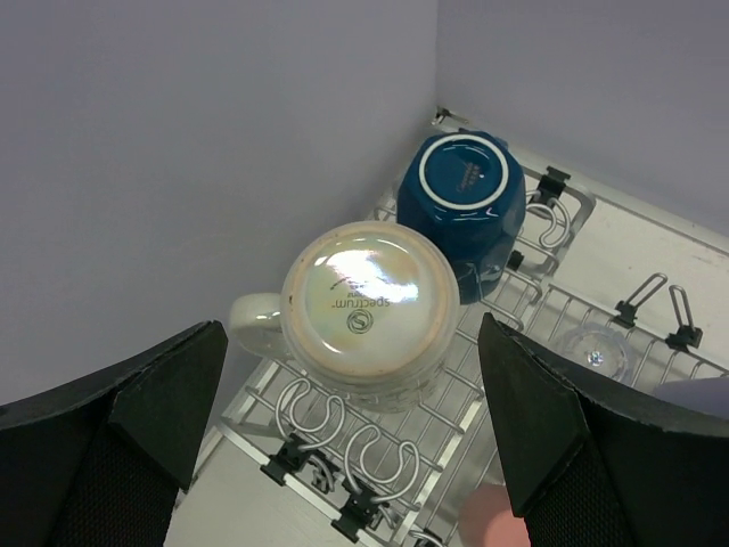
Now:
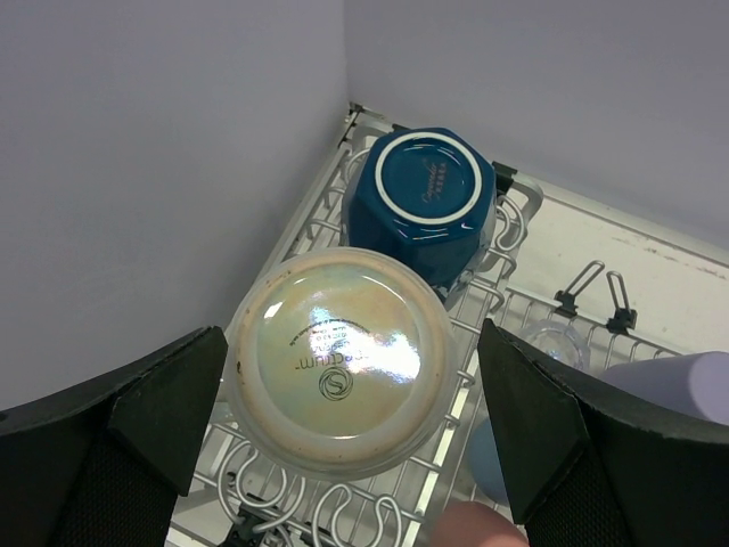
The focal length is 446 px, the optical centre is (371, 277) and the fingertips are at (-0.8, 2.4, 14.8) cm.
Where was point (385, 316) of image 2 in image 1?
[405, 275]
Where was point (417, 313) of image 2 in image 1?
[429, 277]
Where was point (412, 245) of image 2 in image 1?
[443, 226]
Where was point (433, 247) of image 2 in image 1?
[459, 229]
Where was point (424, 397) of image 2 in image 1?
[424, 339]
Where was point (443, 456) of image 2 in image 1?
[468, 423]
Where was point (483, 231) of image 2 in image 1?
[507, 220]
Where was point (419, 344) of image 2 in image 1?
[427, 299]
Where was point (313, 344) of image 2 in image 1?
[347, 290]
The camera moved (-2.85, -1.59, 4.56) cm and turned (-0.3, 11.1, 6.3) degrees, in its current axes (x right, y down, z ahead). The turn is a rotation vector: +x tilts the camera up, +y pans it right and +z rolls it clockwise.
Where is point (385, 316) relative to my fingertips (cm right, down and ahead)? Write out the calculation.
Same point in image 1: (405, 275)
Lens distortion: small
Corrected for the turn = (405, 275) rotated by (0.3, -11.1, -6.3) degrees = (318, 274)
Parallax in x = 318 - 385 = -67 px
Pixels from centre = 318 - 371 = -53 px
Depth = (focal length * move right - pixels from centre * move ahead) / parallax = (446 * (-2.85) - (-53) * 4.56) / (-67) = (-1271.1 - (-241.68)) / (-67) = -1029.42 / (-67) = 15.4 cm
Right of the camera = (x - centre x) * depth / focal length = (385 - 371) * 15.4 / 446 = 0.5 cm
Down from the camera = (y - centre y) * depth / focal length = (316 - 277) * 15.4 / 446 = 1.3 cm
From the fingertips = (right, down, depth) - fingertips = (0.5, 1.3, 15.4) - (-0.8, 2.4, 14.8) = (1.3, -1.1, 0.6) cm
Between the fingers? maybe
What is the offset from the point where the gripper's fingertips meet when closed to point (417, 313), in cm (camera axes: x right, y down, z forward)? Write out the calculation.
Same point in image 1: (429, 277)
Lens distortion: small
Corrected for the turn = (429, 277) rotated by (0.3, -11.1, -6.3) degrees = (342, 273)
Parallax in x = 342 - 417 = -75 px
Pixels from centre = 342 - 371 = -29 px
Depth = (focal length * move right - pixels from centre * move ahead) / parallax = (446 * (-2.85) - (-29) * 4.56) / (-75) = (-1271.1 - (-132.24)) / (-75) = -1138.86 / (-75) = 15.2 cm
Right of the camera = (x - centre x) * depth / focal length = (417 - 371) * 15.2 / 446 = 1.6 cm
Down from the camera = (y - centre y) * depth / focal length = (313 - 277) * 15.2 / 446 = 1.2 cm
From the fingertips = (right, down, depth) - fingertips = (1.6, 1.2, 15.2) - (-0.8, 2.4, 14.8) = (2.4, -1.2, 0.4) cm
Between the fingers? maybe
